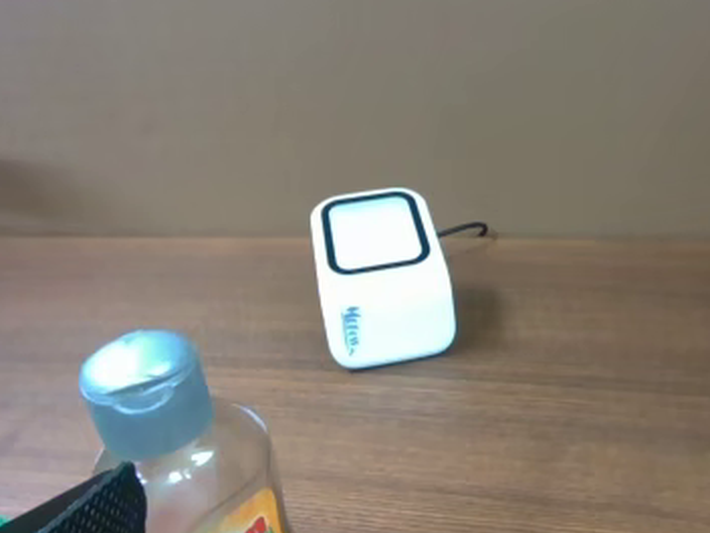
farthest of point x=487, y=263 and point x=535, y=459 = point x=487, y=263
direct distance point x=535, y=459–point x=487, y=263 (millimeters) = 251
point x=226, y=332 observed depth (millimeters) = 539
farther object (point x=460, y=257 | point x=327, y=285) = point x=460, y=257
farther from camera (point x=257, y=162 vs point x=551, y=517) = point x=257, y=162
